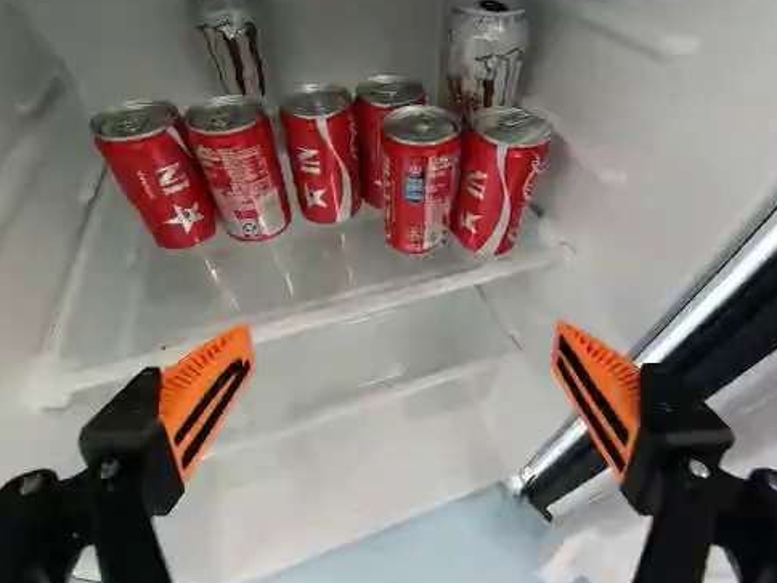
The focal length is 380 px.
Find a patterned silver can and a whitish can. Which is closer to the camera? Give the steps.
Patterned silver can: pixel (228, 32), depth ≈ 31.3 cm
Whitish can: pixel (488, 60), depth ≈ 28.2 cm
Depths: 28.2 < 31.3
Closer to the camera: whitish can
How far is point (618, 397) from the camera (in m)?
0.128
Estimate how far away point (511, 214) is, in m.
0.284
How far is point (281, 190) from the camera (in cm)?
30.9
